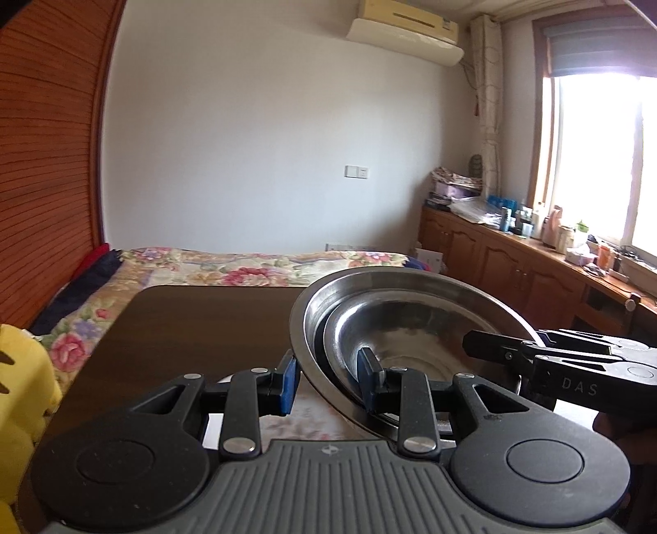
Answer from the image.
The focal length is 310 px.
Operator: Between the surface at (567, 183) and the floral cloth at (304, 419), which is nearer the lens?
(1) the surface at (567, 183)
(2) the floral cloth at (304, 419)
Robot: (2)
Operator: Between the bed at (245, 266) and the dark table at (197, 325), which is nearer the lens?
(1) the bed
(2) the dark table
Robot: (2)
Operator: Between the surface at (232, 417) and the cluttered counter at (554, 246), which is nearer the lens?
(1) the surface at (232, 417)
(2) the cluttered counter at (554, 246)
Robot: (1)
